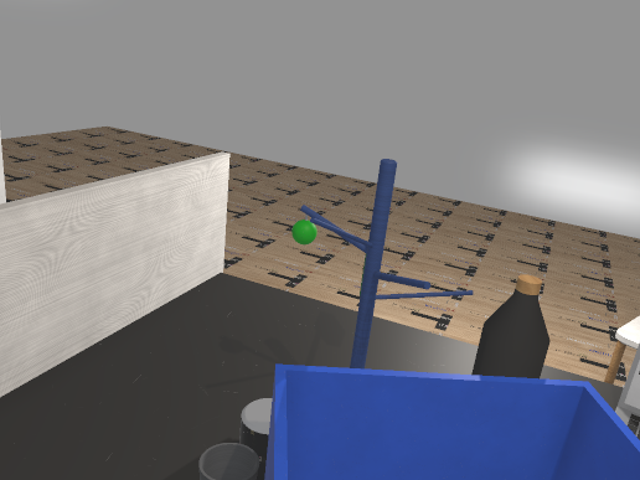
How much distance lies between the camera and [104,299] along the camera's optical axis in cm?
106.8

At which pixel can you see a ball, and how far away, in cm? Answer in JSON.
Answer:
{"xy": [304, 232], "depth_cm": 83.5}

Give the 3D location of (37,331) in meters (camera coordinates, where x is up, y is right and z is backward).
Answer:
(-0.147, -0.448, -0.939)

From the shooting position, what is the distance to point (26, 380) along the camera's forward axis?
37.00 inches

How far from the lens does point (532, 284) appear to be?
2.402ft

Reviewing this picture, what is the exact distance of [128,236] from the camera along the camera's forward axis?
1.089 metres

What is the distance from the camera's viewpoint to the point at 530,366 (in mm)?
740

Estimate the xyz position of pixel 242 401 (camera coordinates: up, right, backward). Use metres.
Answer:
(-0.264, -0.126, -0.951)

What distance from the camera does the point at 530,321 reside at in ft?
2.413

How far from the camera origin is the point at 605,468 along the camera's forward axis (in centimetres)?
62.5

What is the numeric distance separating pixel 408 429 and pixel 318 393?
4.81 inches

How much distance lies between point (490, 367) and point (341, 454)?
0.227 metres

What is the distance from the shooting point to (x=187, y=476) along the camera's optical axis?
2.559ft
